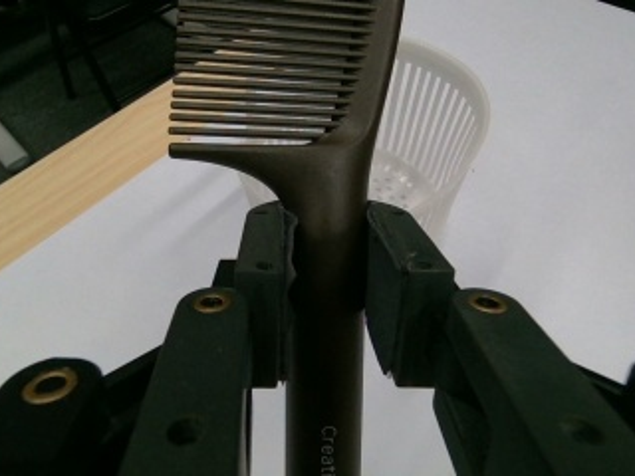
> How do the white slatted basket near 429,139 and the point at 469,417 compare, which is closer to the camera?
point at 469,417
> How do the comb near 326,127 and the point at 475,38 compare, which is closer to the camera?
comb near 326,127
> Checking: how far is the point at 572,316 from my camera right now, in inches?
10.1
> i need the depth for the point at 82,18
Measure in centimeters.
88.4
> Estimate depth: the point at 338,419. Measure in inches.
4.0
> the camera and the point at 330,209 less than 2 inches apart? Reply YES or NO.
NO
